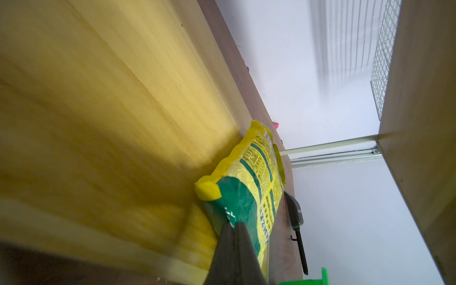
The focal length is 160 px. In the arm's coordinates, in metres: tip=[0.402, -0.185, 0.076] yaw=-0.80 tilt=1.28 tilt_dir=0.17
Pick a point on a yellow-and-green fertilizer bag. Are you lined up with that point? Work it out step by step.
Yellow-and-green fertilizer bag: pixel (239, 193)
Spot straight below the gripper: (194, 230)
Offset right in the image ≈ 0.017 m
Offset up in the image ≈ 0.023 m
Image right, in the arm's axes = (cos(yaw), sin(yaw)) = (cos(-0.80), sin(-0.80)) = (0.697, -0.717)
Image up, in the arm's axes = (-sin(yaw), cos(yaw)) = (0.717, 0.697)
Move = offset right × image right + offset up × image up = 0.017 × (0.697, -0.717) + 0.023 × (0.717, 0.697) = (0.028, 0.004) m
Goal = tip + move = (0.402, -0.185) + (0.028, 0.004) = (0.430, -0.181) m
Length of the move = √(0.028² + 0.004²) = 0.028 m
Lined up (within 0.02 m)? 0.028 ≥ 0.02, so no
